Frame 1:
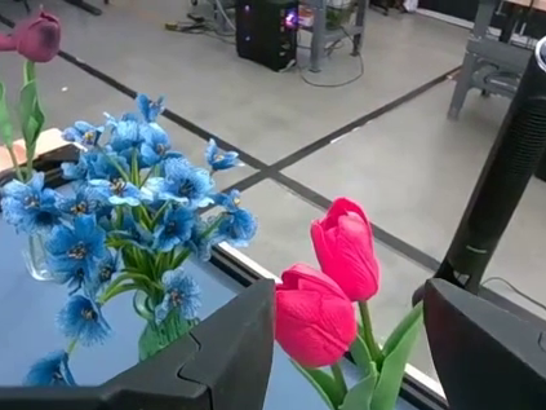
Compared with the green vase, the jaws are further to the right in the image.
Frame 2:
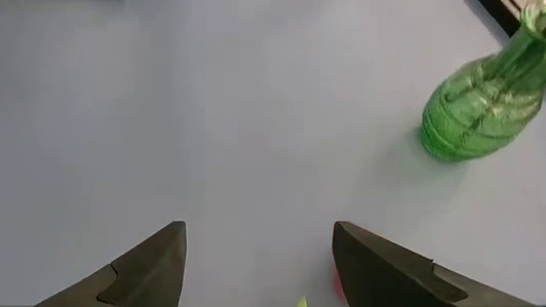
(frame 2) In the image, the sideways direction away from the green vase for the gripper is left.
